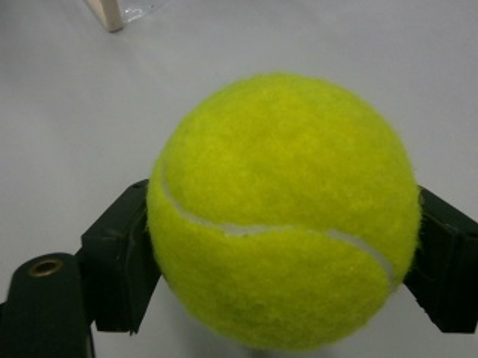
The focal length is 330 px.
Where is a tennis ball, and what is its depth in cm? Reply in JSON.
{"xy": [284, 208], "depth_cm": 5.6}
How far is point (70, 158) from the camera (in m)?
0.17
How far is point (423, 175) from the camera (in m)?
0.18
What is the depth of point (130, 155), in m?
0.18
